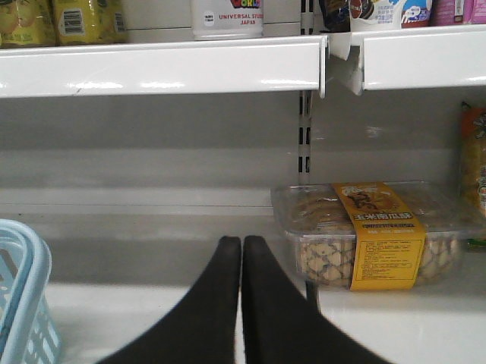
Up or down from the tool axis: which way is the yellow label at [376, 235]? down
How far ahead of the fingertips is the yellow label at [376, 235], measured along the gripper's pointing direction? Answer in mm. 251
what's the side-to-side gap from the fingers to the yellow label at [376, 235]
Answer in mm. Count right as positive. 145
